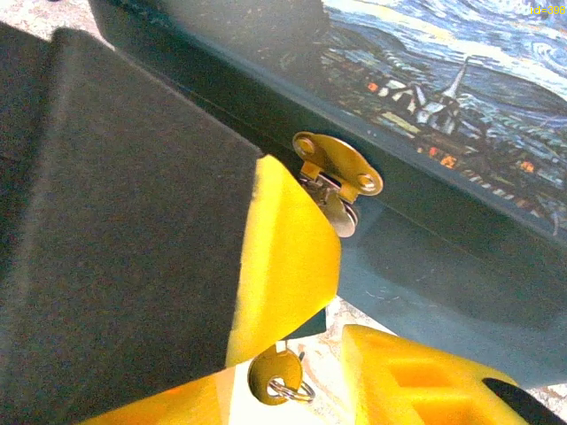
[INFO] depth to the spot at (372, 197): 90 mm
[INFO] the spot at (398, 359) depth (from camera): 71 mm
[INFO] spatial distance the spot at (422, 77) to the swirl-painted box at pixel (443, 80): 5 mm
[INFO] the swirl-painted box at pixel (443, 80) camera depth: 84 mm
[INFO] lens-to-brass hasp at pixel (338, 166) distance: 87 mm
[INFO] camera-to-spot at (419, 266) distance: 104 mm
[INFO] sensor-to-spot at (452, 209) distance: 79 mm
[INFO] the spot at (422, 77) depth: 84 mm
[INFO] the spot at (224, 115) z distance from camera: 99 mm
